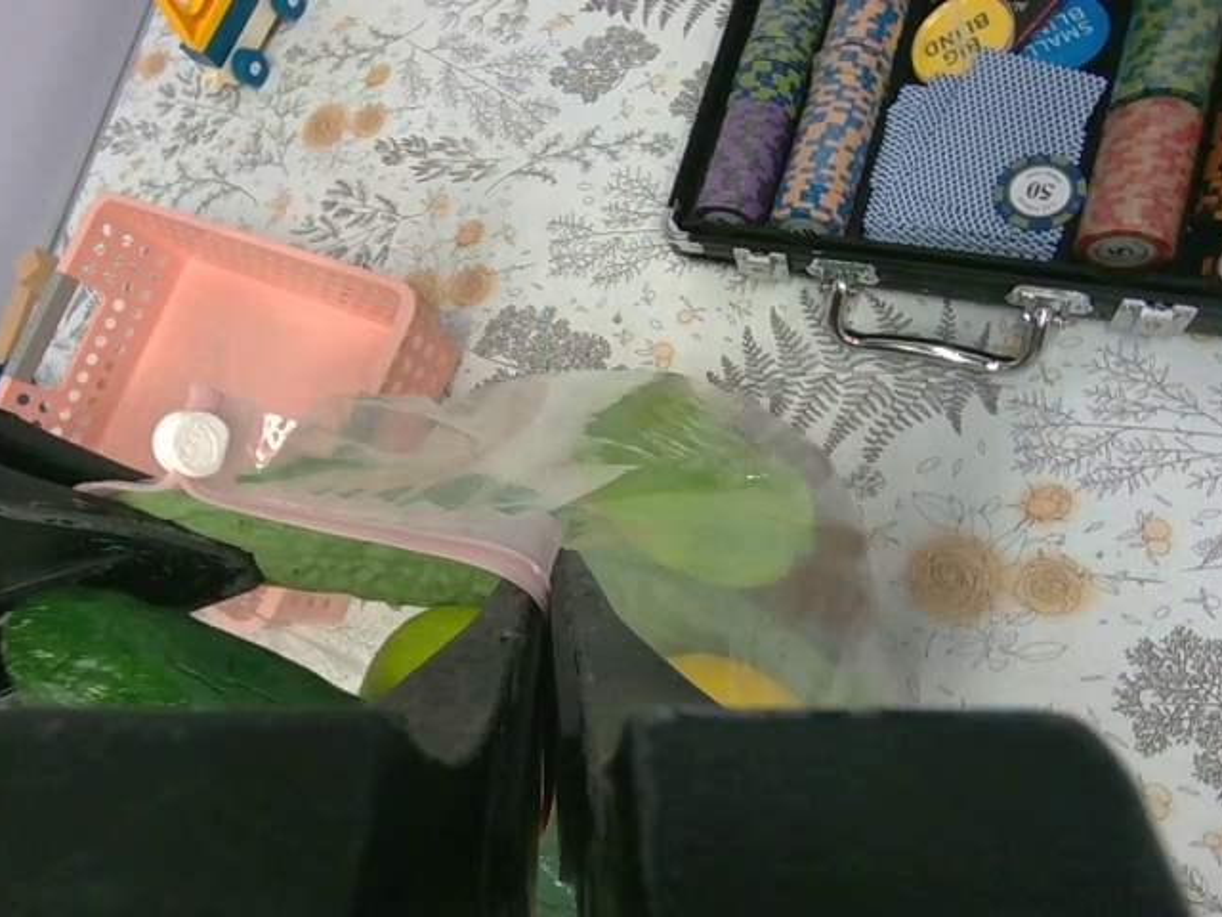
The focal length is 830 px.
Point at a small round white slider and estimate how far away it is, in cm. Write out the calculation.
Pixel: (189, 434)
Opposite edges: (153, 444), (228, 444)
Size in the image = 228 − 153 = 75 px
Real size ≈ 5.0 cm
Distance from the camera = focal length × real size / size in the image = 830 × 5.0 / 75 = 55.3 cm
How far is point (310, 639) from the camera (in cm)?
52.1
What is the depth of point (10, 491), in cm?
20.3
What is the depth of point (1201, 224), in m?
0.38
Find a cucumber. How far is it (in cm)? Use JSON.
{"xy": [98, 650], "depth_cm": 19.8}
